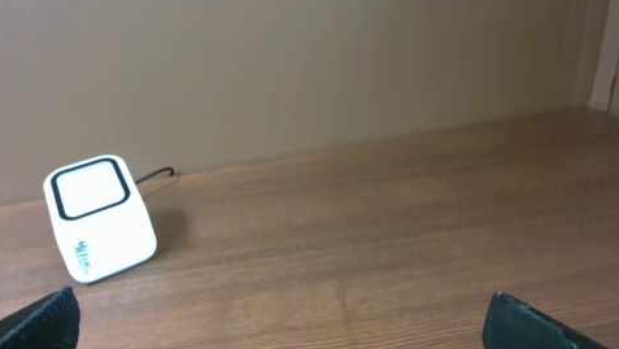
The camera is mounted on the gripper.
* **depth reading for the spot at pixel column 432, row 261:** 401 mm.
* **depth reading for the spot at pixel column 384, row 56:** 613 mm.
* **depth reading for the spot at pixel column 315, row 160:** 625 mm.
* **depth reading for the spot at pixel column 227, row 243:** 458 mm.
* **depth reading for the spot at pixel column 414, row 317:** 344 mm.
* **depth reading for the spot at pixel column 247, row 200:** 540 mm.
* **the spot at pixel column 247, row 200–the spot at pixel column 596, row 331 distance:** 370 mm.
